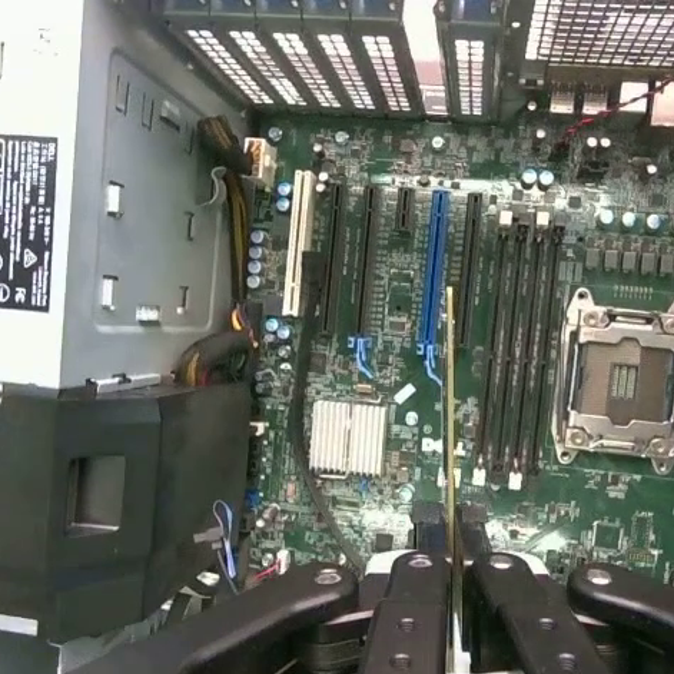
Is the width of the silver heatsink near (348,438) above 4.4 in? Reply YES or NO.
NO
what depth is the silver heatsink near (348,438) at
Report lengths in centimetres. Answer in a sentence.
The camera sees the silver heatsink near (348,438) at a depth of 33.9 cm.
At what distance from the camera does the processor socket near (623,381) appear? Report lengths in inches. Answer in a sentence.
The range from the camera to the processor socket near (623,381) is 12.8 in.
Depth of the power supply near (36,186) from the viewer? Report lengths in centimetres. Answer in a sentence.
Seen from the camera, the power supply near (36,186) lies at a depth of 20.7 cm.
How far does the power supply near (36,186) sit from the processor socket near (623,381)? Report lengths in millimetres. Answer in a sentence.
Going straight from the processor socket near (623,381) to the power supply near (36,186) covers 296 mm.
